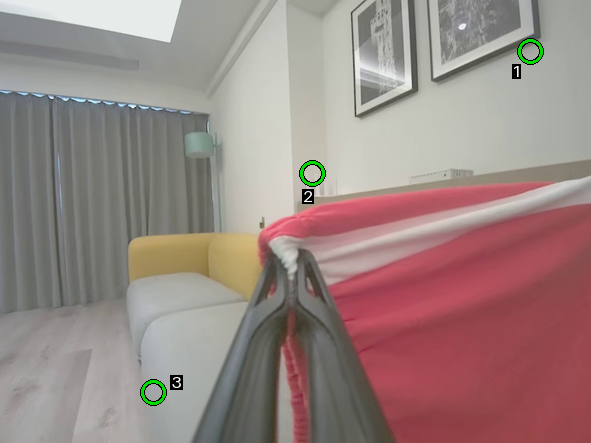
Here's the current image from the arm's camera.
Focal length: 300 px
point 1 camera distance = 1.1 metres
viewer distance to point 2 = 2.0 metres
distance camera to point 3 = 0.8 metres
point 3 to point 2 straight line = 1.5 metres
